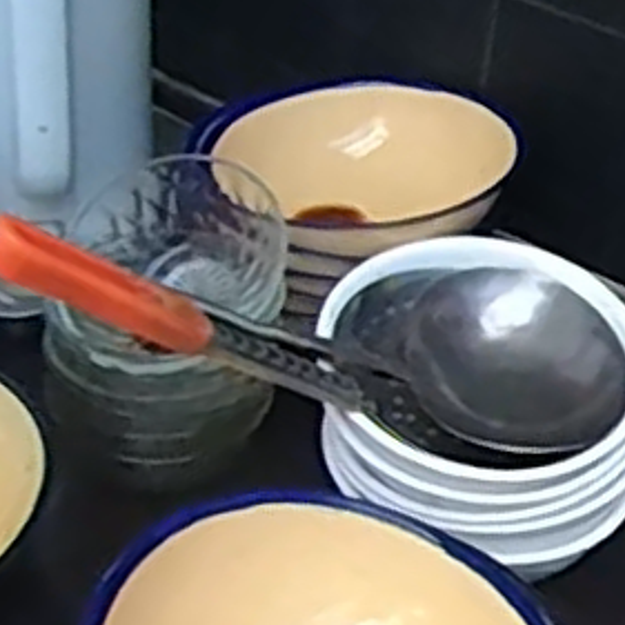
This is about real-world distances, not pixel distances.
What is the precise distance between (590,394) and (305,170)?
0.25 metres

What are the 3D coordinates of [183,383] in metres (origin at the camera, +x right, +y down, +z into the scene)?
(-0.063, 0.034, 0.618)

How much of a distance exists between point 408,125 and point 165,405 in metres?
0.26

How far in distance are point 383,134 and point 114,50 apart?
0.571 feet

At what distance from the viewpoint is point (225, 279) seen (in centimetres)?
69.5

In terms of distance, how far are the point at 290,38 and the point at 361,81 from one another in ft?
0.41

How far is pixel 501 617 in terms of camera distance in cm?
52.6

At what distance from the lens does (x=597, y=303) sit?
0.64 m

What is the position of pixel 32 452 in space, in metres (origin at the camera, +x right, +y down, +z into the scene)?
(-0.137, 0.068, 0.626)

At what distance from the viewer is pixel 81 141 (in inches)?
29.87

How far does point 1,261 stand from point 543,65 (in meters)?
0.42

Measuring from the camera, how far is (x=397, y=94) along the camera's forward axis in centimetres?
79.3

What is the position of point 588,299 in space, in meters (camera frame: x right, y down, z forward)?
(0.142, -0.007, 0.645)

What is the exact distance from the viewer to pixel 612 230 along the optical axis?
767mm

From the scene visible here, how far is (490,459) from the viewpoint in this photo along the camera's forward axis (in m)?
0.60

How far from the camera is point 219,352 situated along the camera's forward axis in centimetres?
52.7

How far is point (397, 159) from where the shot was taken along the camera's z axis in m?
0.76
